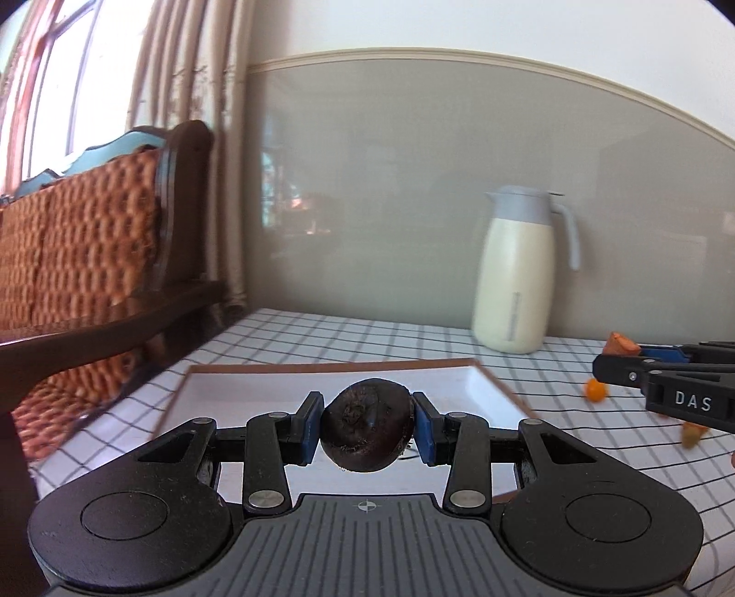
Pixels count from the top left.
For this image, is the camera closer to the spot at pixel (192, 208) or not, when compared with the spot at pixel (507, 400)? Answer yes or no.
No.
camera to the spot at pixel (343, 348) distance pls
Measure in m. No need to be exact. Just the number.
0.53
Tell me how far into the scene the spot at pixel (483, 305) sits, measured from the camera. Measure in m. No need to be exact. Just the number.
0.55
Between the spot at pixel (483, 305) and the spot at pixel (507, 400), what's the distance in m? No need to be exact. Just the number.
0.25
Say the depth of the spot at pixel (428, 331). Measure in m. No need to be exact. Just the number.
0.62
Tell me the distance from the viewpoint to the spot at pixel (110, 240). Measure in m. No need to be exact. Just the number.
0.53
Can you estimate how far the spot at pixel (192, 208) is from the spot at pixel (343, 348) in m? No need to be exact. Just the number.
0.41
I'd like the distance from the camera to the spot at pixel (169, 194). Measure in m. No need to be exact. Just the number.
0.53
